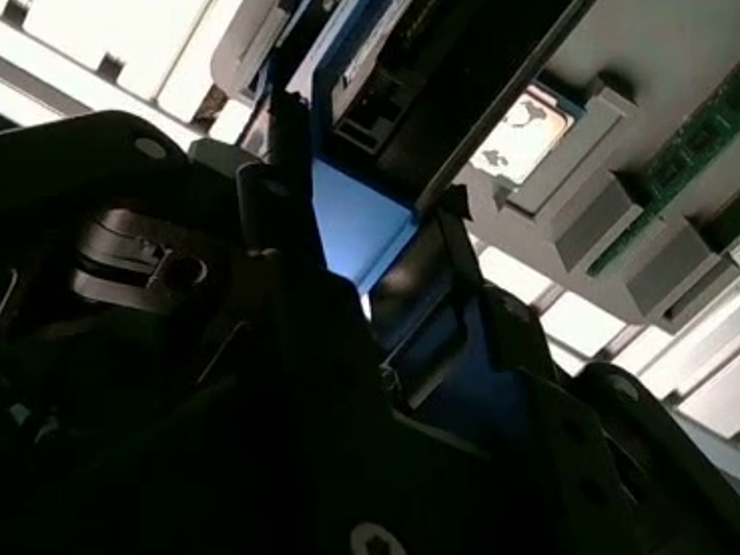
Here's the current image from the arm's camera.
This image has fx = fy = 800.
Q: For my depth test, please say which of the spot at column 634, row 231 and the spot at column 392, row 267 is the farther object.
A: the spot at column 634, row 231
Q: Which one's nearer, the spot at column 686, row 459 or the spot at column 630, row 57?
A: the spot at column 686, row 459
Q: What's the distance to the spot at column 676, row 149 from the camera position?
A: 29.0 centimetres
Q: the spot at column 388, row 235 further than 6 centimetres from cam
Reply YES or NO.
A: YES
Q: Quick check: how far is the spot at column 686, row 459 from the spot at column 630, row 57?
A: 19.4 centimetres
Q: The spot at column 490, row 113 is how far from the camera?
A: 13.1 centimetres
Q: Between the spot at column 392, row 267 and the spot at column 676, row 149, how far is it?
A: 18.3 centimetres
